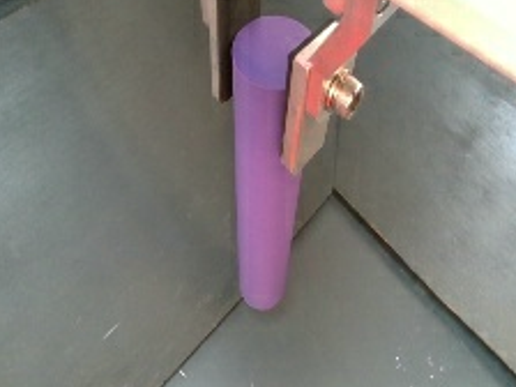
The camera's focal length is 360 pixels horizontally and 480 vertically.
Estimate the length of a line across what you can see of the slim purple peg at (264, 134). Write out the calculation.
True span ≈ 15.5 cm
Edge pixels: (255, 307), (271, 17)
Span in pixels = sqrt((271 - 255)^2 + (307 - 17)^2) = 290 px
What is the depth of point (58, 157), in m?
0.223
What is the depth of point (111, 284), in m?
0.243
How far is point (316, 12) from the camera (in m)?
0.307
